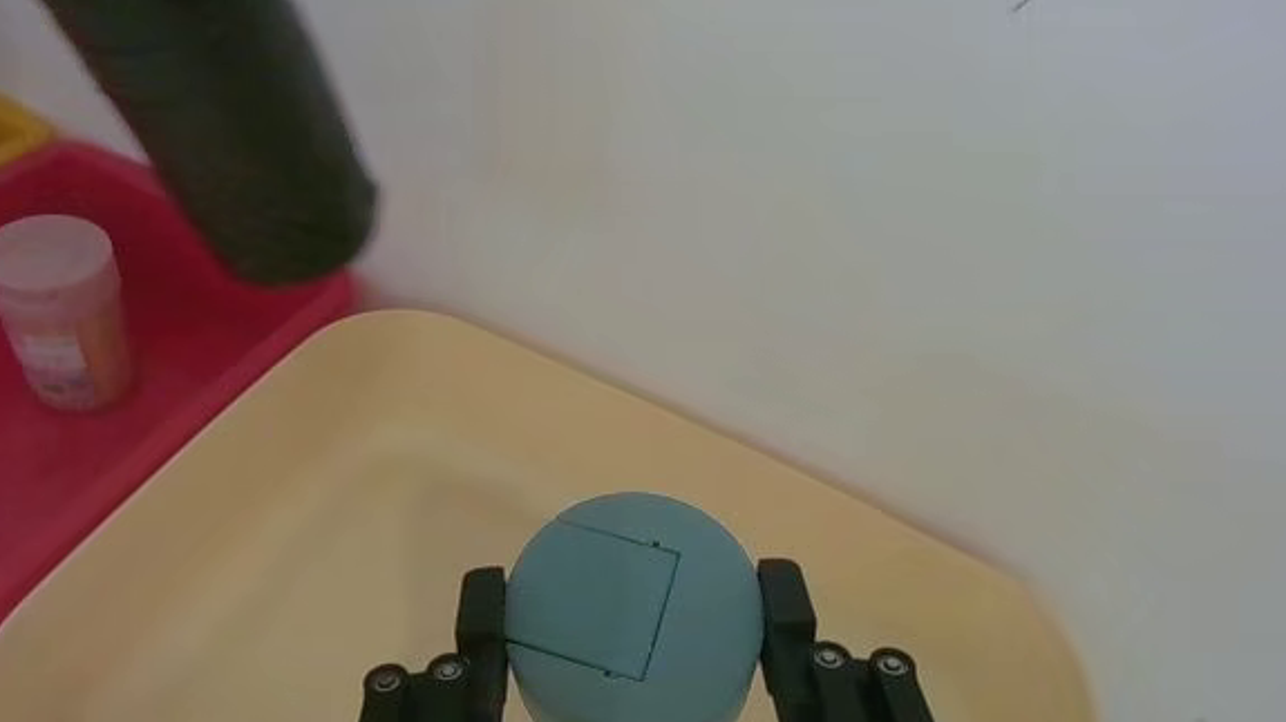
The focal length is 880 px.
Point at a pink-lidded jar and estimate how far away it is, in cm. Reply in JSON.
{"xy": [50, 269], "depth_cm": 35.9}
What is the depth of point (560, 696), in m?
0.155
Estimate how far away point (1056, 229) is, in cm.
28.7
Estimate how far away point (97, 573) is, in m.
0.295
